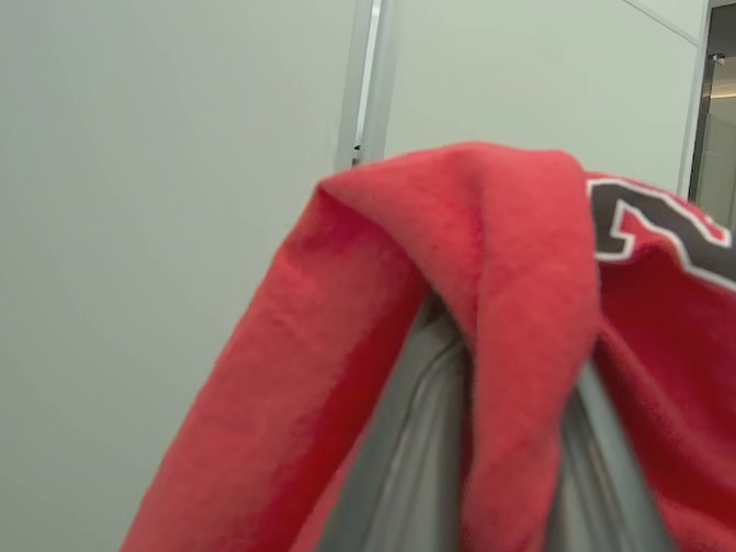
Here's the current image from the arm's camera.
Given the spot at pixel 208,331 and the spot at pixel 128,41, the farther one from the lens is the spot at pixel 208,331.
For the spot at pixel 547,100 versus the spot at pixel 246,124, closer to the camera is the spot at pixel 246,124.
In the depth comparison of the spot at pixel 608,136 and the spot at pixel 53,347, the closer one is the spot at pixel 53,347.
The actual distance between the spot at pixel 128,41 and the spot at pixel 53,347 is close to 37.8 cm.
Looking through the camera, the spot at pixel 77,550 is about 79.0 cm away.
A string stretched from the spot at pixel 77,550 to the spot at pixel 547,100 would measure 107.5 cm.
